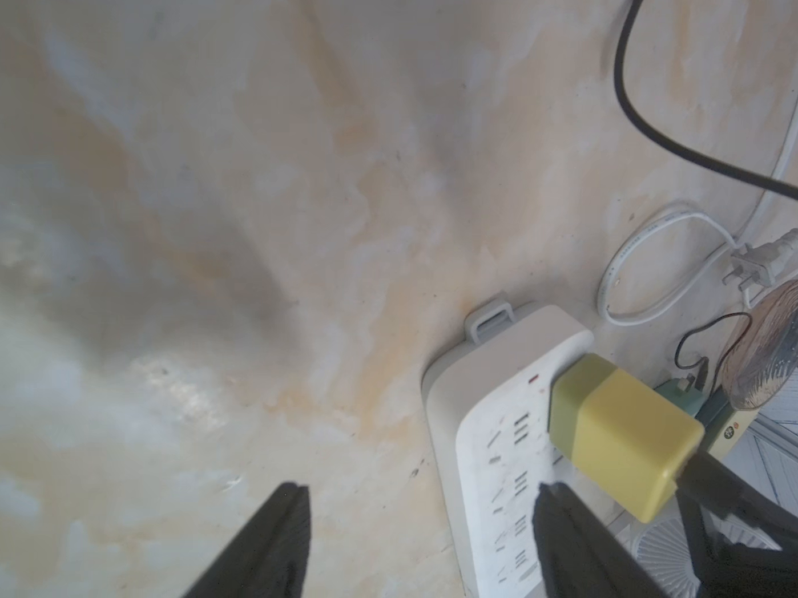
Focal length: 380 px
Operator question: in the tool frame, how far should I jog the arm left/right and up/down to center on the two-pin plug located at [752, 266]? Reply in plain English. Move the gripper 25.2 centimeters to the right and 3.8 centimeters down.
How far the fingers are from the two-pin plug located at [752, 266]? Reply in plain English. I estimate 31.5 centimeters.
